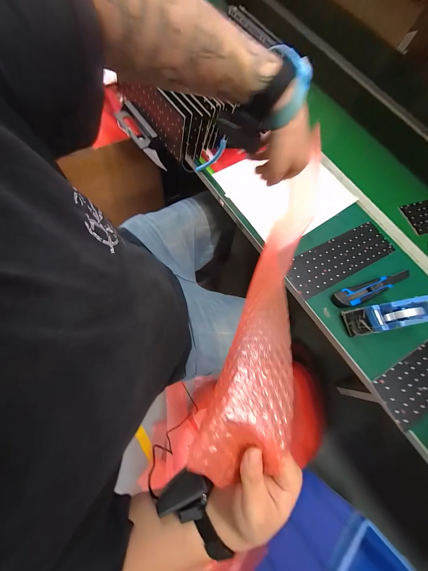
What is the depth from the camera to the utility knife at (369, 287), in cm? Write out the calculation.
Edges: (331, 300), (408, 276)
Actual size across the view: about 17.5 cm
Size in pixels = sqrt((408 - 331)^2 + (300 - 276)^2) = 81 px
Focal length: about 210 px
Distance = focal length * actual size / size in pixels = 210 * 17.5 / 81 = 45.4 cm
